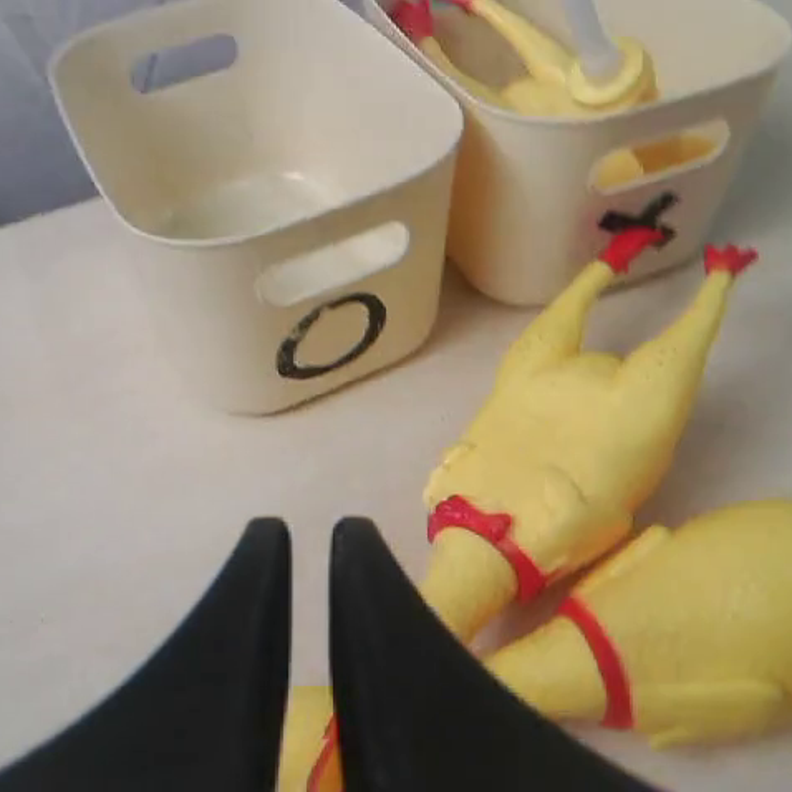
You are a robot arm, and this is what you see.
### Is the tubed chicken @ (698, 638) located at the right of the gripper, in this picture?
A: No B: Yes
B

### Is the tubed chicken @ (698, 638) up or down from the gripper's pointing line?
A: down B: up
A

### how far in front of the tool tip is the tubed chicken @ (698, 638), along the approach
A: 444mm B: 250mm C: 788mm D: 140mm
D

